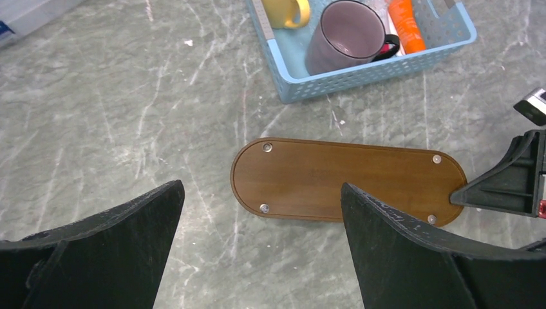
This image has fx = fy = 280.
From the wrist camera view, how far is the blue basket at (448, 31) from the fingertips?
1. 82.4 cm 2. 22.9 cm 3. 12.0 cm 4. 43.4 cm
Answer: 4. 43.4 cm
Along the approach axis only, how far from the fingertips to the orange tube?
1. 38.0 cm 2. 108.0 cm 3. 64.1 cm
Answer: 1. 38.0 cm
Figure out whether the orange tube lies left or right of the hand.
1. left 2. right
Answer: 2. right
